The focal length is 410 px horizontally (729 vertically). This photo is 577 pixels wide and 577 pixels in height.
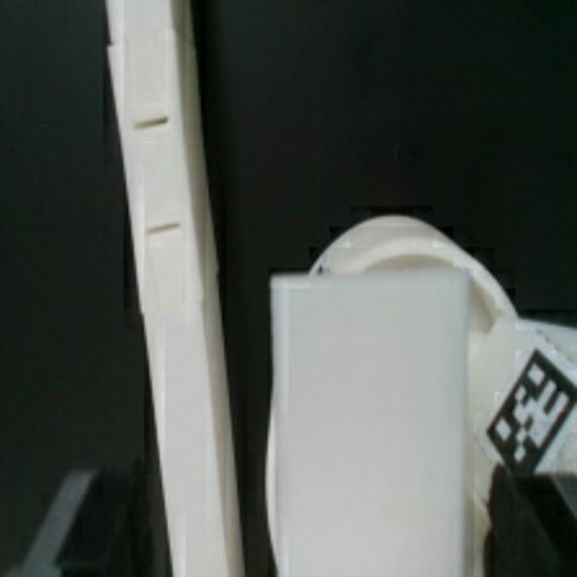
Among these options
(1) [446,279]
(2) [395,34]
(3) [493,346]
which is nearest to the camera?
(1) [446,279]

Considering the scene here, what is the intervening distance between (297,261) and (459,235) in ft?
0.220

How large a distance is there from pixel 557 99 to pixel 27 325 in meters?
0.225

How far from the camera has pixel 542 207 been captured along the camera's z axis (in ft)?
0.546

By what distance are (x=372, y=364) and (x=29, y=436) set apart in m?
0.170

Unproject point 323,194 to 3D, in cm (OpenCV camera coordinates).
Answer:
(1.3, -2.1, 16.7)

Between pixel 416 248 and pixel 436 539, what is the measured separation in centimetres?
7.1

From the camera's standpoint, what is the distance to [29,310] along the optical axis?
0.173 m

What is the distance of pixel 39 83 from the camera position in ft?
0.535

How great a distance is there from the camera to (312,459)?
75mm

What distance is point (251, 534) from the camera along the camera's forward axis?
183 millimetres

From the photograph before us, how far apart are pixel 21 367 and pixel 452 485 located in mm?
177

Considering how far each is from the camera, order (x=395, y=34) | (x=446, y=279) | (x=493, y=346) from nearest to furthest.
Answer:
1. (x=446, y=279)
2. (x=493, y=346)
3. (x=395, y=34)

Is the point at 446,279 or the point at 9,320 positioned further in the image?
the point at 9,320

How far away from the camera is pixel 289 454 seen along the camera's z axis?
75 millimetres

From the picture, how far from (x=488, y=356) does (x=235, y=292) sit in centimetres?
9.7

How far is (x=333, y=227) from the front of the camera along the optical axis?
16.8 cm

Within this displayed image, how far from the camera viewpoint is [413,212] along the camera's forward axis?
0.550ft

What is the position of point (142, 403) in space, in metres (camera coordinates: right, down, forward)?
(-0.065, 0.029, 0.177)

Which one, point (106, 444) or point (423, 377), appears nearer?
point (423, 377)

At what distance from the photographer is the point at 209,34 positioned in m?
0.161

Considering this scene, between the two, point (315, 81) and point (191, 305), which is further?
point (315, 81)

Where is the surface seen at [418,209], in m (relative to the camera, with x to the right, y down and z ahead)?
(0.052, -0.017, 0.167)
